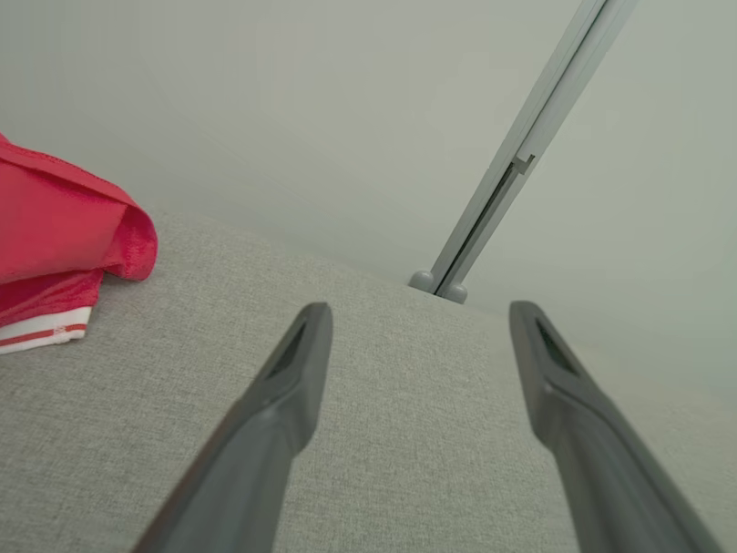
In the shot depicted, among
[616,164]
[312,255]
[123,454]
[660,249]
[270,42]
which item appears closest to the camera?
[123,454]

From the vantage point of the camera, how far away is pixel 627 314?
85.1 cm

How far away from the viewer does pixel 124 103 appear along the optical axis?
2.226 feet

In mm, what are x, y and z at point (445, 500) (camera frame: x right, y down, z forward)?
(44, 129, 249)

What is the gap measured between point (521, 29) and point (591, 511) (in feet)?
2.283

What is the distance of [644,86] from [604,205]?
19.8 cm

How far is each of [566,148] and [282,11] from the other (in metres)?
0.463

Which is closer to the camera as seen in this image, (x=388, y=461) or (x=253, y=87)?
(x=388, y=461)

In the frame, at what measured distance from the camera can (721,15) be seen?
1.898 ft

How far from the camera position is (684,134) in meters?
0.668

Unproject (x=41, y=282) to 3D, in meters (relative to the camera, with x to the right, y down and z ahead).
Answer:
(-0.164, 0.003, 0.244)

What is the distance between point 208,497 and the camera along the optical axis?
0.065m

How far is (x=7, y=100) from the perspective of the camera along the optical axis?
0.680m

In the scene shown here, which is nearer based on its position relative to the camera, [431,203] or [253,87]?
[253,87]

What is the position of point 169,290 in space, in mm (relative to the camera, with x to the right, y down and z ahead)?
(-131, 9, 318)

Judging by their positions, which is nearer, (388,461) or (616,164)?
(388,461)

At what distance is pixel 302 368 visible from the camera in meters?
0.086

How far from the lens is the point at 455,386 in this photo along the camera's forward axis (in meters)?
0.340

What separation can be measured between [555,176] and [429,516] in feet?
2.065

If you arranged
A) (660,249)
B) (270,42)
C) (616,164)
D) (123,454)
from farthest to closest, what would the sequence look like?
(660,249) > (616,164) > (270,42) > (123,454)

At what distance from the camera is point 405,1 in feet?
1.965

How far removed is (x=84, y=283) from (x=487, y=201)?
2.019ft

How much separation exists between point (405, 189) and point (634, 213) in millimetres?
413
